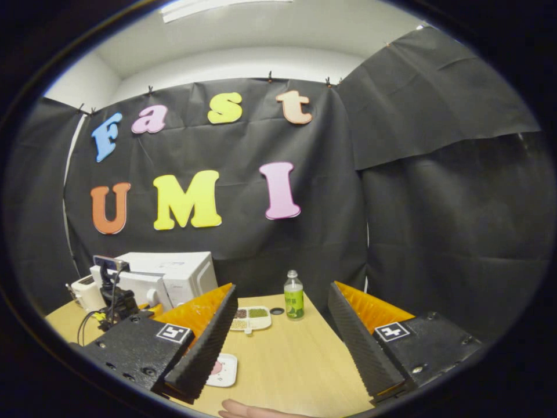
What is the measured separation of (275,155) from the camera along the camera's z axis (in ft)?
3.183

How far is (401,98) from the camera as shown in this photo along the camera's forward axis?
587 millimetres

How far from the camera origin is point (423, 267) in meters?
0.581

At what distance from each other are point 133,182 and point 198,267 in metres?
0.707

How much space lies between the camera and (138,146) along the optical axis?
82.5cm

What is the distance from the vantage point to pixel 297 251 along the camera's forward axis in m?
0.938

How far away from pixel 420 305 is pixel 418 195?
553mm

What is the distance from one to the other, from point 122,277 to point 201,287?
281mm

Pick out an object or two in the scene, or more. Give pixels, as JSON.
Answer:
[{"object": "small white plate", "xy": [221, 371]}]

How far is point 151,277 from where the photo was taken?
1.422 ft

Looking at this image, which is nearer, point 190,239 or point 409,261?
point 409,261

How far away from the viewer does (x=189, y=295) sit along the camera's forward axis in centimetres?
43.5

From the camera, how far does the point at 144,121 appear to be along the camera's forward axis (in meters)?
0.829

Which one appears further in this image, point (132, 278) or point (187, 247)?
point (187, 247)

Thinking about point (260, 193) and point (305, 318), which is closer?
point (305, 318)

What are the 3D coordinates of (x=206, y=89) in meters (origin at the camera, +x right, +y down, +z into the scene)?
(-0.467, -0.901, 0.934)

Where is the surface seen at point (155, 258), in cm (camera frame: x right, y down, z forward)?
(-52.0, 23.4, 64.6)

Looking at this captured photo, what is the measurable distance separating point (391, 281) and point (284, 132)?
42.11 inches
